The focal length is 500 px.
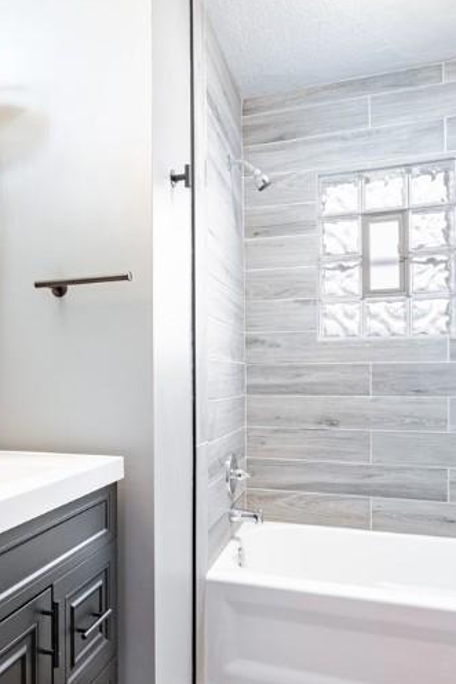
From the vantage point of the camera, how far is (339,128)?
8.67ft

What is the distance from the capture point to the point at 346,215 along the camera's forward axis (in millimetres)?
2655

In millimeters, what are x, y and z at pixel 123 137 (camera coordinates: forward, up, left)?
(1458, 585, 304)

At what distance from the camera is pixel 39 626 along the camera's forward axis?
95 cm

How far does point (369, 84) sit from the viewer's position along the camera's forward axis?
2622 millimetres

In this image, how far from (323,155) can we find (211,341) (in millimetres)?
1261

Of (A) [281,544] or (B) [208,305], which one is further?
(A) [281,544]

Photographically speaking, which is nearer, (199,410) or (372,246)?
(199,410)

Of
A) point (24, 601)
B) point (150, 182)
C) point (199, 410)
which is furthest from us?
point (199, 410)

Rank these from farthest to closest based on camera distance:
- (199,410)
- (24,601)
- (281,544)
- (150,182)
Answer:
(281,544), (199,410), (150,182), (24,601)

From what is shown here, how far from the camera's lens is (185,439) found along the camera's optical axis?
168 centimetres

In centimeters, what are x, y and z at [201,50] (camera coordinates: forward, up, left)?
(200, 112, 11)

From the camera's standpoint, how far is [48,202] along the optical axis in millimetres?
1520

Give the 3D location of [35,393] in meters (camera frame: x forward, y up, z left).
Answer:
(1.49, -0.16, 0.59)

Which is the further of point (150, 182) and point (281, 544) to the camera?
point (281, 544)

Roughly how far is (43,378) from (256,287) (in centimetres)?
145

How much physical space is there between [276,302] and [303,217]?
1.49 feet

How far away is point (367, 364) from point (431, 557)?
0.94m

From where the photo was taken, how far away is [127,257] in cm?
143

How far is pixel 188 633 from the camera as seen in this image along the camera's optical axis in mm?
1699

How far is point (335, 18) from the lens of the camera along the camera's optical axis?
7.20 feet

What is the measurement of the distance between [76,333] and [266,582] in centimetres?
115

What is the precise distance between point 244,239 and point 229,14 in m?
0.98
